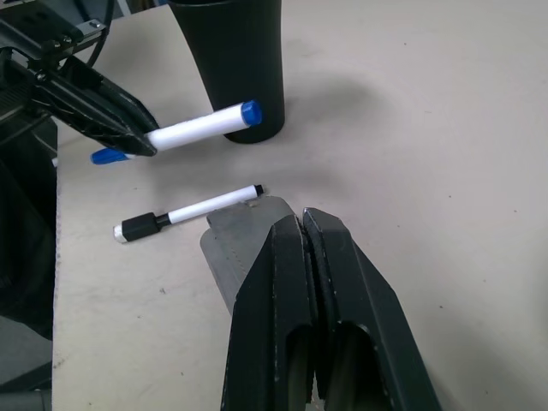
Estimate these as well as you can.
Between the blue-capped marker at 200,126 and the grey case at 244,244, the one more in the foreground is the grey case.
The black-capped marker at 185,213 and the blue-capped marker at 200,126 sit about 6.6cm from each other.
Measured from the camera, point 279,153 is 28.3cm away.
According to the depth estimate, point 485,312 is 16.9cm from the camera.
